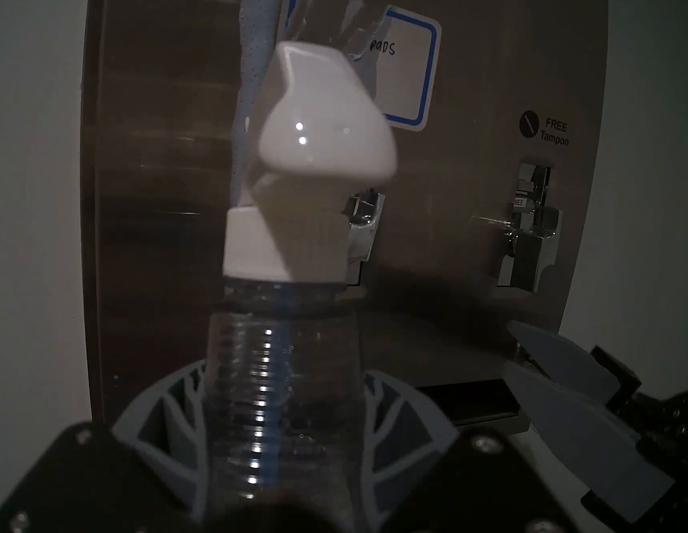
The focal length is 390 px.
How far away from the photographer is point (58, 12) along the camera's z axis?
141 millimetres

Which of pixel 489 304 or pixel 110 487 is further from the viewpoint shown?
pixel 489 304

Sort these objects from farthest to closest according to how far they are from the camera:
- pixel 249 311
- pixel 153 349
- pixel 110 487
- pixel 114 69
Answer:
pixel 153 349 → pixel 114 69 → pixel 249 311 → pixel 110 487

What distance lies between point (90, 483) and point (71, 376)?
204 mm

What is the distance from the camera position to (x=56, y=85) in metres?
0.150

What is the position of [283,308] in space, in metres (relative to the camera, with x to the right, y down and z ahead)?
(-0.013, 0.010, 0.086)

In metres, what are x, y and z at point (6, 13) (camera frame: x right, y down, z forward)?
(-0.153, -0.119, 0.133)

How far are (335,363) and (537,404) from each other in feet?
0.404

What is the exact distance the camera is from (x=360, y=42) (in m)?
0.185

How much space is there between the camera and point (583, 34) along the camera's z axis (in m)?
0.235

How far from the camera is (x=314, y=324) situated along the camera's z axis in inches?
3.40

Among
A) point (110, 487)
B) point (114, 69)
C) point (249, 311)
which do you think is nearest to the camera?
point (110, 487)

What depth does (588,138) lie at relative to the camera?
0.257 metres

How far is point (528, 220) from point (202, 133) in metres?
0.203

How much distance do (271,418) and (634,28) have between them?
46.8 centimetres

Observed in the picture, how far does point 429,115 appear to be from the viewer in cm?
20.9

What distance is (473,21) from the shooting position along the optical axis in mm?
204

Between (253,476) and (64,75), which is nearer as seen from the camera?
(253,476)

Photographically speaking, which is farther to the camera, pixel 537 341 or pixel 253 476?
pixel 537 341

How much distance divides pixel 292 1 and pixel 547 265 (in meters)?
0.209

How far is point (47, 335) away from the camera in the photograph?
0.204 metres

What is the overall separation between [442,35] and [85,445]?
9.10 inches

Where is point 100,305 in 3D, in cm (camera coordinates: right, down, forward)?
(-11.6, 1.9, 17.0)
